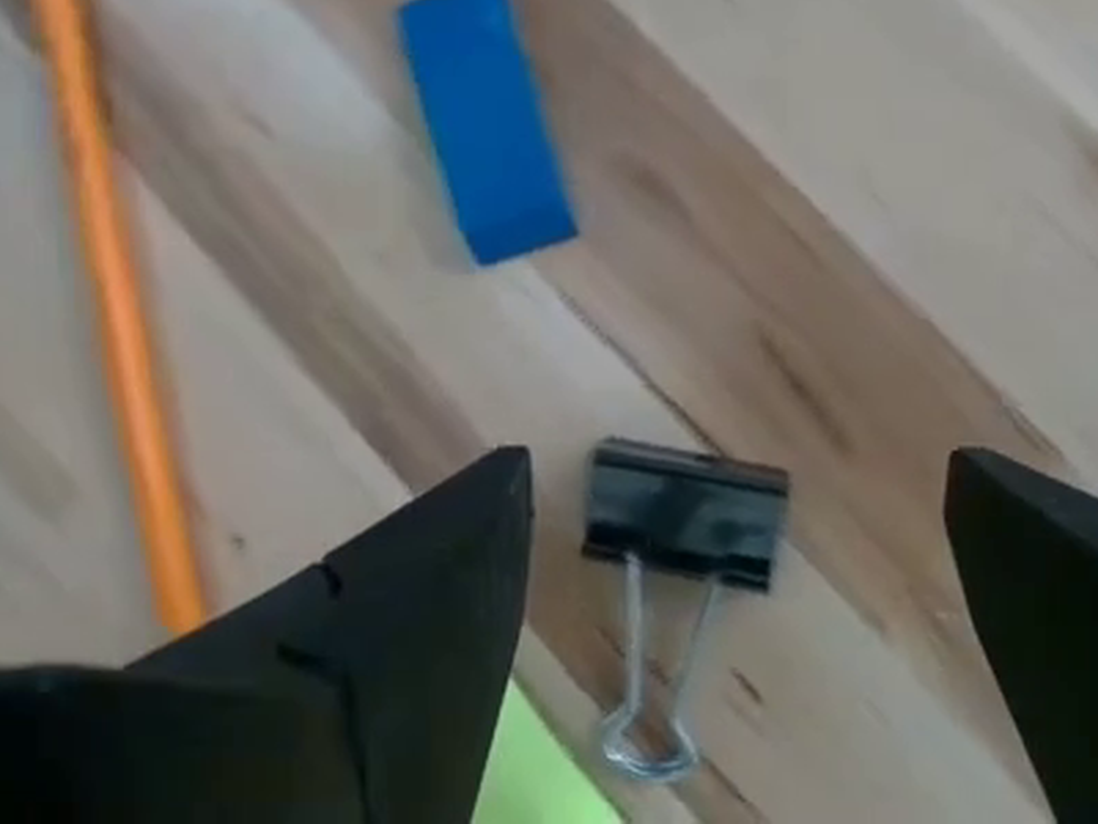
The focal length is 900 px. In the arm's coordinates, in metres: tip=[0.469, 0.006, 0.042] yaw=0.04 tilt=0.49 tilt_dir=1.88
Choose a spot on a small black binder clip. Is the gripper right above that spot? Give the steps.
Small black binder clip: pixel (684, 517)
Where the gripper would land: (765, 469)
Error right in the picture: about -0.013 m
Error up in the picture: about -0.007 m
Picture right, in the arm's axes = (cos(yaw), sin(yaw)) = (cos(0.04), sin(0.04)) = (0.999, 0.040)
Picture up, in the arm's axes = (-sin(yaw), cos(yaw)) = (-0.040, 0.999)
Move = error right * picture right + error up * picture up = -0.013 * (0.999, 0.040) + (-0.007) * (-0.040, 0.999) = (-0.013, -0.008) m
Goal = tip + move = (0.469, 0.006) + (-0.013, -0.008) = (0.456, -0.002) m
Distance to move = sqrt((-0.013)^2 + (-0.008)^2) = 0.015 m
Lined up (within 0.02 m)? 0.015 < 0.02, so yes
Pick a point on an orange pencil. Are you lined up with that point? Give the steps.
Orange pencil: pixel (105, 256)
Where the gripper would land: (765, 469)
Error right in the picture: about -0.123 m
Error up in the picture: about 0.039 m
Picture right, in the arm's axes = (cos(yaw), sin(yaw)) = (cos(0.04), sin(0.04)) = (0.999, 0.040)
Picture up, in the arm's axes = (-sin(yaw), cos(yaw)) = (-0.040, 0.999)
Move = error right * picture right + error up * picture up = -0.123 * (0.999, 0.040) + 0.039 * (-0.040, 0.999) = (-0.124, 0.034) m
Goal = tip + move = (0.469, 0.006) + (-0.124, 0.034) = (0.345, 0.040) m
Distance to move = sqrt((-0.124)^2 + 0.034^2) = 0.129 m
Lined up (within 0.02 m)? 0.129 >= 0.02, so no
